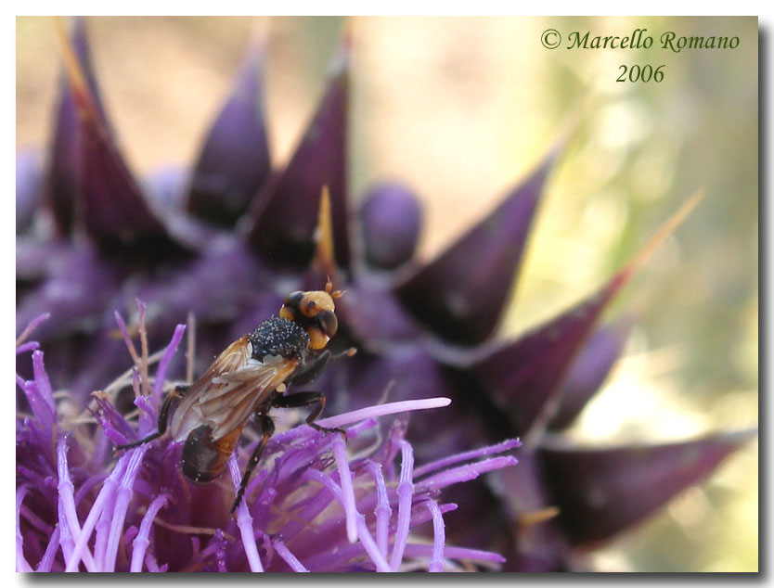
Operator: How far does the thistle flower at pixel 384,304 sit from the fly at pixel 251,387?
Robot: 0.014 metres
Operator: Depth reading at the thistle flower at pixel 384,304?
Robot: 0.064 metres
